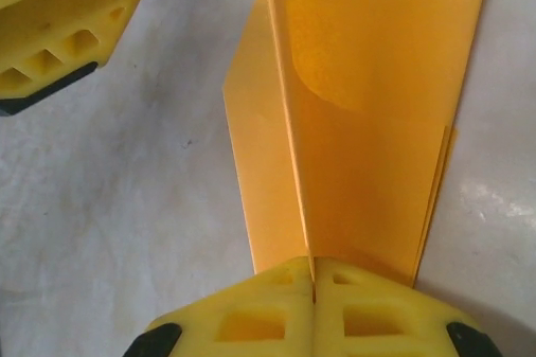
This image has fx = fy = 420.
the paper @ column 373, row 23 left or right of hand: right
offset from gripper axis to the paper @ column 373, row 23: right 0.7 in / up 1.9 in
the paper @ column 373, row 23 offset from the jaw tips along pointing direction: 1.7 in
